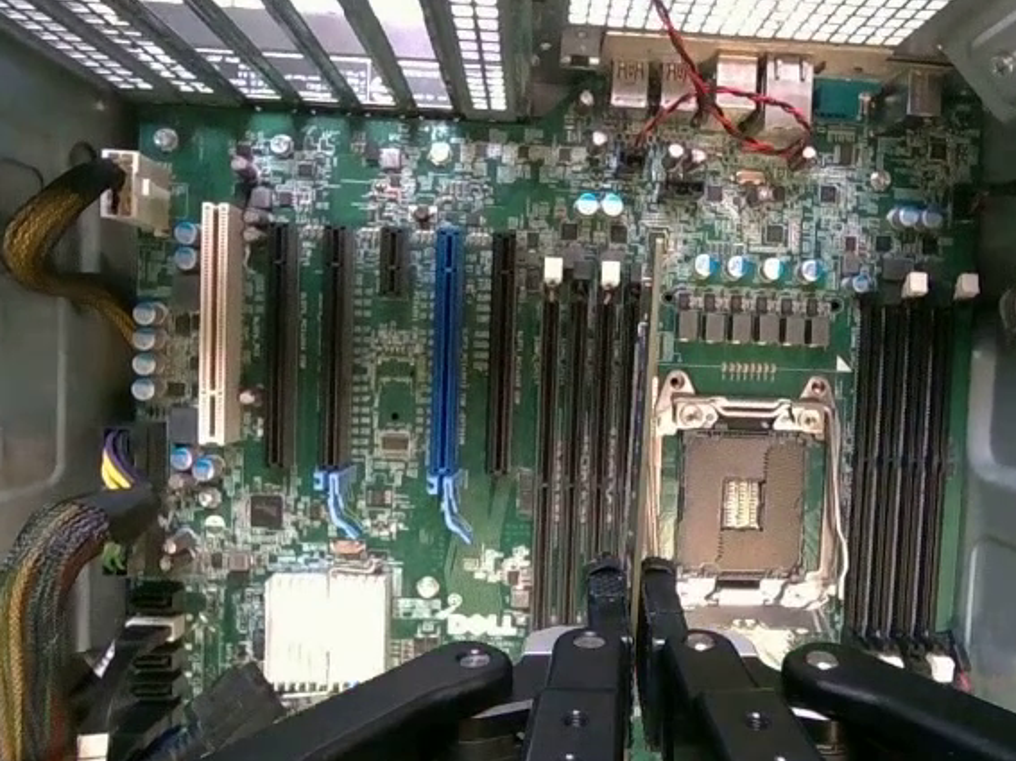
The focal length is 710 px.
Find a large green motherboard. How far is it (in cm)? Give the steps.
Position in the image: (396, 362)
Opposite edges: (140, 407), (964, 371)
Apparent size = √((964 − 140)² + (407 − 371)²) = 825 px
True size ≈ 31.8 cm
Depth = focal length × true size ÷ apparent size = 710 × 31.8 ÷ 825 = 27.4 cm
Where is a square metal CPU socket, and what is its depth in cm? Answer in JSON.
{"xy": [744, 489], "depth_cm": 27.5}
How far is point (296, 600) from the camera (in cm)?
25.7
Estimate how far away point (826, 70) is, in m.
0.252
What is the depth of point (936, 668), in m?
0.267
